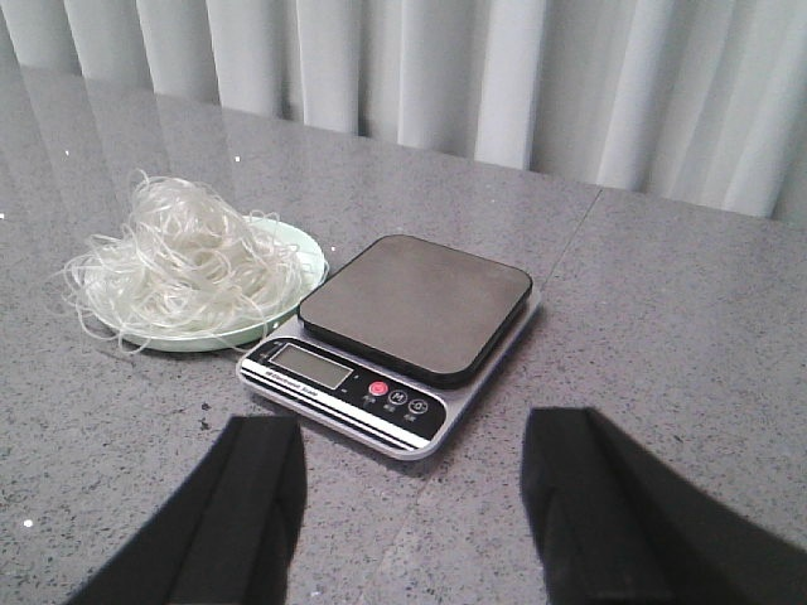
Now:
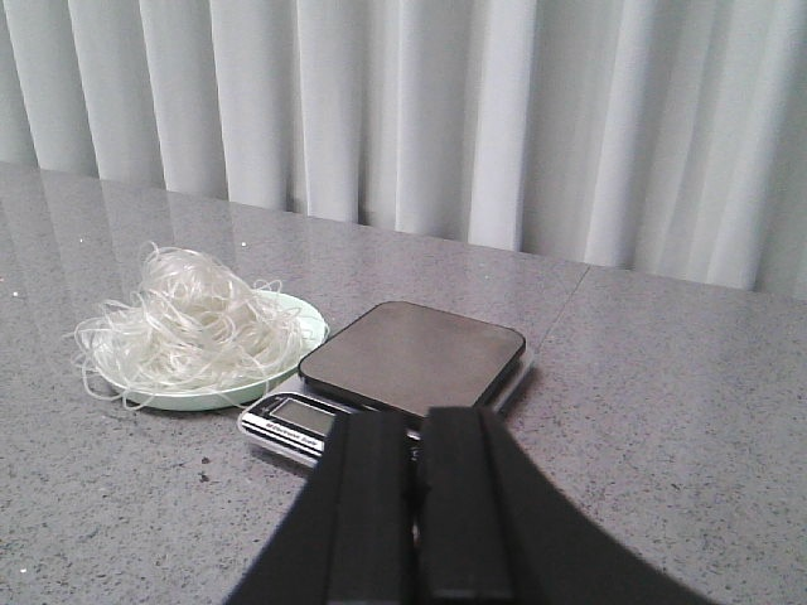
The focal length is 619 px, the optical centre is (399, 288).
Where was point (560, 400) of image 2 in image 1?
[565, 343]
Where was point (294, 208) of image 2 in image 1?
[290, 115]
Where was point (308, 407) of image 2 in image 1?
[308, 354]
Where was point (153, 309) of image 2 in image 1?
[145, 245]
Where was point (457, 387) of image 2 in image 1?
[460, 335]
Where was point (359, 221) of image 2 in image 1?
[360, 131]
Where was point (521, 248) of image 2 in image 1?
[530, 166]
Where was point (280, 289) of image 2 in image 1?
[278, 218]
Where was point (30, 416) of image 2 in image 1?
[26, 356]
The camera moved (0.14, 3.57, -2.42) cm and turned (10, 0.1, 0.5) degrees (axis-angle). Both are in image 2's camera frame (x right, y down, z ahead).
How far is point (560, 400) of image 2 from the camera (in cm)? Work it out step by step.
In image 1: (565, 343)
Lens distortion: small
Corrected for the turn = (565, 343) rotated by (-10, -0.1, -0.5) degrees = (570, 453)
Shift in y = 453 - 400 = 53 px
Pixels from centre = 453 - 288 = 165 px
Depth = (focal length * move down - pixels from centre * move ahead) / shift = (619 * 3.57 - 165 * (-2.42)) / 53 = (2209.83 - (-399.3)) / 53 = 2609.13 / 53 = 49.2 cm
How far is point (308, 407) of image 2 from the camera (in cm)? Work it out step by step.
In image 1: (308, 354)
Lens distortion: small
Corrected for the turn = (308, 354) rotated by (-10, -0.1, -0.5) degrees = (305, 467)
Shift in y = 467 - 407 = 60 px
Pixels from centre = 467 - 288 = 179 px
Depth = (focal length * move down - pixels from centre * move ahead) / shift = (619 * 3.57 - 179 * (-2.42)) / 60 = (2209.83 - (-433.18)) / 60 = 2643.01 / 60 = 44.1 cm
